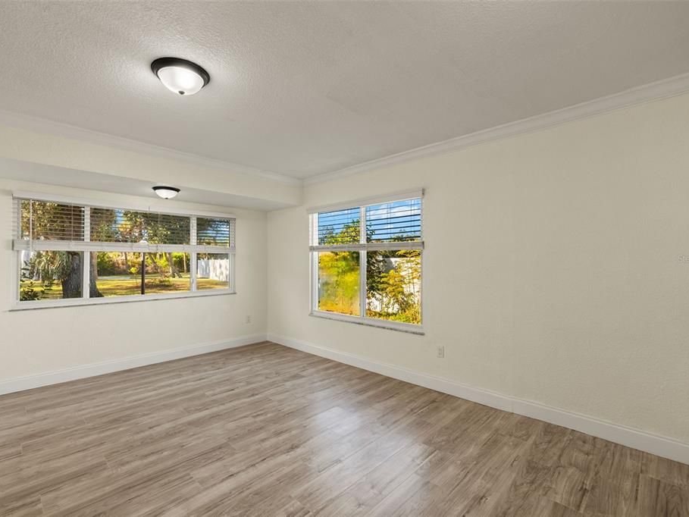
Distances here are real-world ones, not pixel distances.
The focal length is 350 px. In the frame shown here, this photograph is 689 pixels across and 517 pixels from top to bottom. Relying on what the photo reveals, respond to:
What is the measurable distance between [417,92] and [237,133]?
1.75 meters

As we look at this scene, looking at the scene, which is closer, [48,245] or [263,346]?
[48,245]

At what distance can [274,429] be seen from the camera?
2836 millimetres

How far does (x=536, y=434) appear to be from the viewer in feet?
9.27

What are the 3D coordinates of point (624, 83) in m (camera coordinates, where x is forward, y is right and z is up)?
(2.53, 1.99, 1.25)

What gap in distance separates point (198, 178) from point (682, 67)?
434cm

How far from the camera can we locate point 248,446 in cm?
257

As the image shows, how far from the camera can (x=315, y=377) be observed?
13.5 feet

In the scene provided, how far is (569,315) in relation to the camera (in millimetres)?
2968

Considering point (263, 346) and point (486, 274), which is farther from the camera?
point (263, 346)

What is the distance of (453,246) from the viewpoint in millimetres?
3686

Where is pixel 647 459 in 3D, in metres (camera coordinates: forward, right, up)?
(2.51, 2.12, -1.41)

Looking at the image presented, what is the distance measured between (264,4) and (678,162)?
2.93 meters

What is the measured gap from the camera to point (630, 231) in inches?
107

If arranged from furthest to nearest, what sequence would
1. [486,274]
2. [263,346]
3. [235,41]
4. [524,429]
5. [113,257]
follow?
[263,346] > [113,257] > [486,274] > [524,429] > [235,41]

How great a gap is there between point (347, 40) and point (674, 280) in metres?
2.78

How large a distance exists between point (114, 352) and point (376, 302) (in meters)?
3.37

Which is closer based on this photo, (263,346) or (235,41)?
(235,41)

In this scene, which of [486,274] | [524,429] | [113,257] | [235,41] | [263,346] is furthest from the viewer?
[263,346]

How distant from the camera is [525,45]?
2.07 metres

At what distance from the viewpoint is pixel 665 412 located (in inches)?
101

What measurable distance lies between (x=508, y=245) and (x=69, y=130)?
4.23 meters

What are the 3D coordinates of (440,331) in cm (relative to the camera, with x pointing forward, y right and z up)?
(377, 103, -79)
